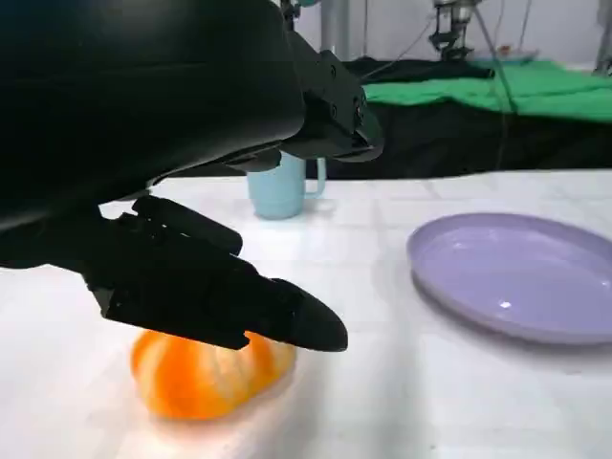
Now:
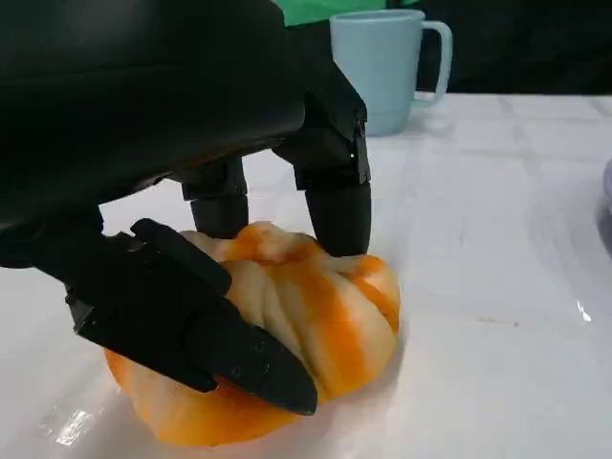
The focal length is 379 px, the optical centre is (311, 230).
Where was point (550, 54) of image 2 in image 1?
[405, 145]
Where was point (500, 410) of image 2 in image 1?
[346, 373]
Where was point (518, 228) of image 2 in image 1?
[368, 276]
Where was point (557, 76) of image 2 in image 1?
[413, 159]
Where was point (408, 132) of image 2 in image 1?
[303, 214]
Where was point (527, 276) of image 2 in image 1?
[369, 305]
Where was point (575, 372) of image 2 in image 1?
[385, 350]
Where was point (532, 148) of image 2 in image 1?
[384, 222]
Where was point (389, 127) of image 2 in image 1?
[289, 212]
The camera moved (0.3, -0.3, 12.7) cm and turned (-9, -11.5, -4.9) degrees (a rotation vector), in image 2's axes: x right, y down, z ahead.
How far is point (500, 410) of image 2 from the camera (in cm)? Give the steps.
Match in image 1: (346, 373)
Lens distortion: small
Without the rotation = (346, 373) rotated by (9, 11.5, 4.9) degrees = (412, 318)
Disparity in y = 318 - 410 = -92 px
Pixels from centre = 318 - 230 = 88 px
Depth = (focal length · move down - pixels from centre · move ahead) / disparity = (379 · (-0.3) - 88 · 12.7) / (-92) = (-113.7 - 1117.6) / (-92) = -1231.3 / (-92) = 13.4 cm
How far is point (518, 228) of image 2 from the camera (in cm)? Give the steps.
Match in image 1: (368, 276)
Lens distortion: small
Without the rotation = (368, 276) rotated by (9, 11.5, 4.9) degrees = (447, 225)
Disparity in x = 447 - 518 = -71 px
Pixels from centre = 447 - 311 = 136 px
Depth = (focal length · move right - pixels from centre · move ahead) / disparity = (379 · 0.3 - 136 · 12.7) / (-71) = (113.7 - 1727.2) / (-71) = -1613.5 / (-71) = 22.7 cm
